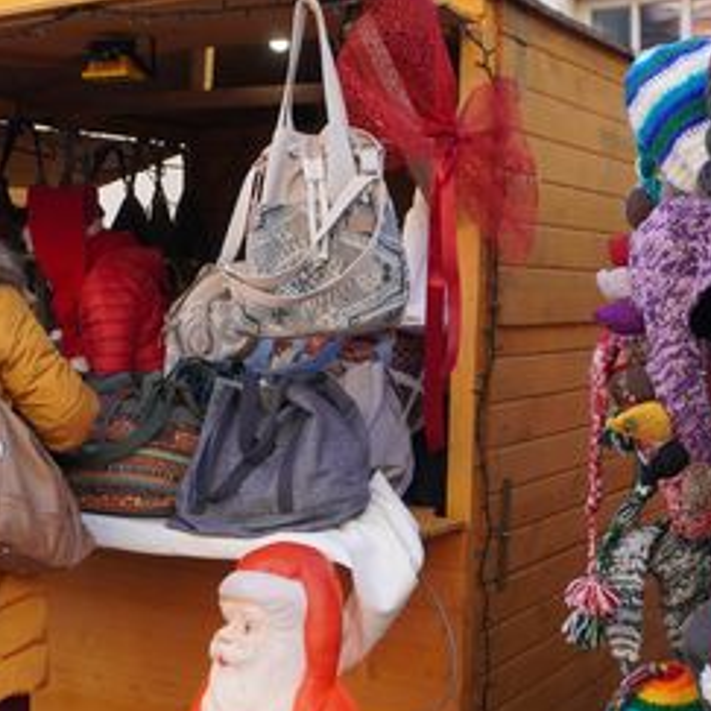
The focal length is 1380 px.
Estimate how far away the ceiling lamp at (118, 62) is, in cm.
417.6
